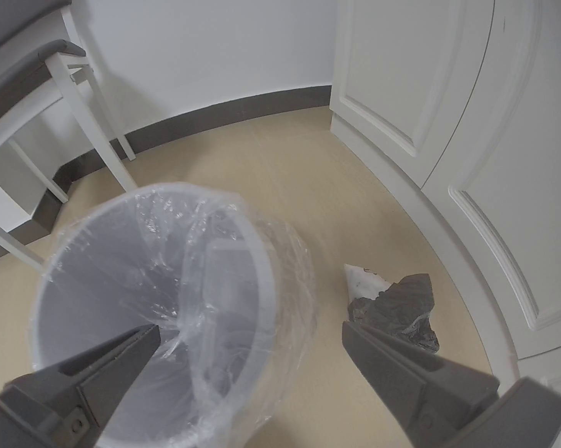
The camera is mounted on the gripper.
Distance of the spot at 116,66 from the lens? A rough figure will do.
15 in.

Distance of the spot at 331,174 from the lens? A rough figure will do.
21 in.

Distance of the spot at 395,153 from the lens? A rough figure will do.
17 in.

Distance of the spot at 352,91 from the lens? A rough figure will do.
19 in.

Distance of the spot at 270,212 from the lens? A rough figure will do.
18 in.

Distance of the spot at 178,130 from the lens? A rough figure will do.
26 in.

